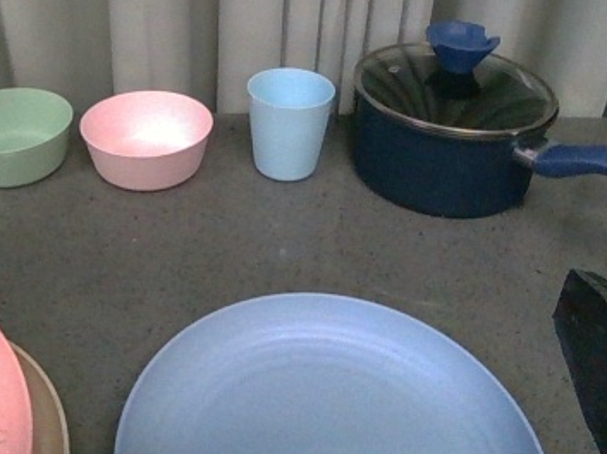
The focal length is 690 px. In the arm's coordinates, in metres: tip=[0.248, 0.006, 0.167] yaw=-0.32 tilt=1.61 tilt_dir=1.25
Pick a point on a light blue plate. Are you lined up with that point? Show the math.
Light blue plate: pixel (298, 415)
Where the gripper would land, going straight down: below the picture
Gap right in the picture: about 0.035 m
Gap up in the picture: about 0.199 m
Picture right, in the arm's axes = (cos(yaw), sin(yaw)) = (cos(-0.32), sin(-0.32)) = (0.949, -0.315)
Picture up, in the arm's axes = (-sin(yaw), cos(yaw)) = (0.315, 0.949)
Move = gap right * picture right + gap up * picture up = 0.035 * (0.949, -0.315) + 0.199 * (0.315, 0.949) = (0.096, 0.178) m
New position = tip + move = (0.248, 0.006) + (0.096, 0.178) = (0.344, 0.184) m
Length of the move = sqrt(0.096^2 + 0.178^2) = 0.202 m
Lined up (within 0.02 m)? 0.202 >= 0.02, so no
